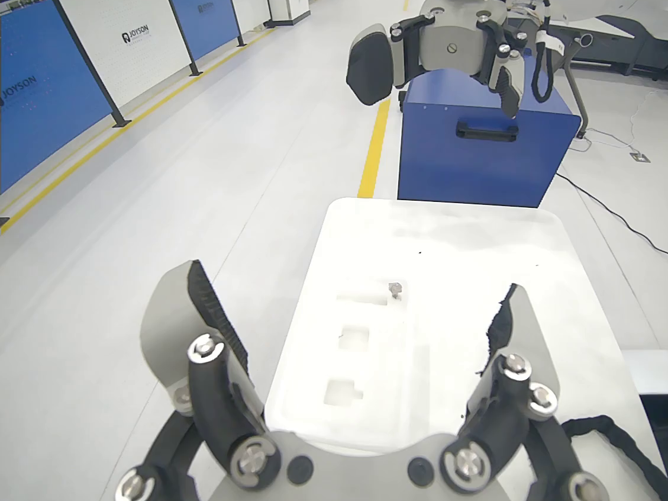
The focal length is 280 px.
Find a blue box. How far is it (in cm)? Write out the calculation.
Location: (448, 111)
Endpoints: (402, 123), (575, 134)
Apparent size = sqrt((575 - 402)**2 + (134 - 123)**2) = 173 px
Real size ~ 40.6 cm
Distance = focal length * real size / apparent size = 280 * 40.6 / 173 = 65.7 cm
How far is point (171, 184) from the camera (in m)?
1.932
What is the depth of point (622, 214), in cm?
160.8
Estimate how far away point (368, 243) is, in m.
0.669
